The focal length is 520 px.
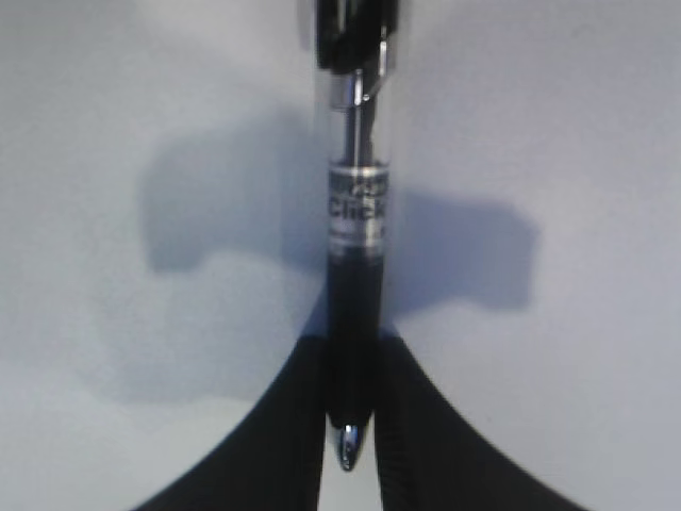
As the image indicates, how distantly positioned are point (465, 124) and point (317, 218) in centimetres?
3.5

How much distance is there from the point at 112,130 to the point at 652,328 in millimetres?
123

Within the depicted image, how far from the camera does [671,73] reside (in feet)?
0.33

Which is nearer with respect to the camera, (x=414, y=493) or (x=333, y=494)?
(x=414, y=493)

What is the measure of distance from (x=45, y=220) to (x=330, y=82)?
0.06m

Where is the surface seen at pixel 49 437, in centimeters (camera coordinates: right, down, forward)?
(-6.8, 4.6, 12.3)

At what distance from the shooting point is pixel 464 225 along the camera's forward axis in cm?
10.9

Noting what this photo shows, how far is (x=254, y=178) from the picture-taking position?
0.338 ft

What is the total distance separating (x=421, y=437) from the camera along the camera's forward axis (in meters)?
0.08

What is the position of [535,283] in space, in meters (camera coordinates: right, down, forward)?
(0.043, 0.010, 0.115)

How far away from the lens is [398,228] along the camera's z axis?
10.9 cm

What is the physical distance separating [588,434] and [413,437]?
74mm

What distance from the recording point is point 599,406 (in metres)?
0.13

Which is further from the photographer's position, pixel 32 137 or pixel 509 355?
pixel 509 355

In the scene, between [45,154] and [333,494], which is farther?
[333,494]

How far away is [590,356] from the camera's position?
4.80 inches

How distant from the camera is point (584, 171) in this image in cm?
10.6
